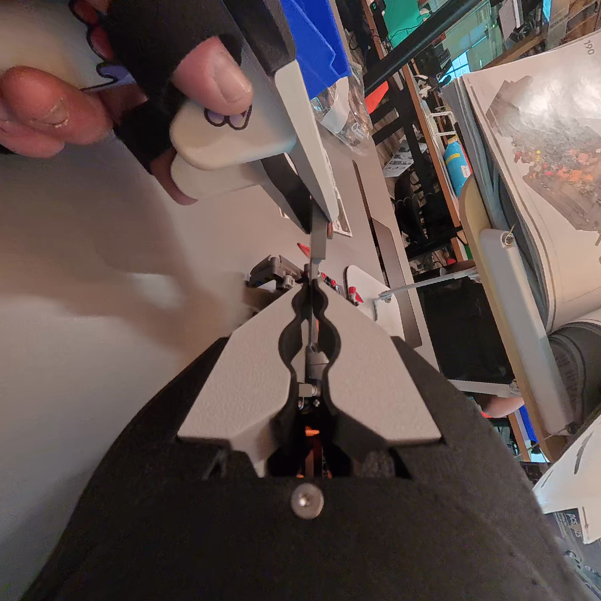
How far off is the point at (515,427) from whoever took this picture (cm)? 129.8
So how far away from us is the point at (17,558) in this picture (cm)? 10.4
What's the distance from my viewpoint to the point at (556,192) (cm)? 24.0
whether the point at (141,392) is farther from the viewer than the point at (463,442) yes
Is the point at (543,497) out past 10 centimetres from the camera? yes
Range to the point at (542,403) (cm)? 25.8
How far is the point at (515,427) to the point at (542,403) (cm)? 143.6
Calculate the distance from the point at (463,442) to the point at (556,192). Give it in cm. 29.1
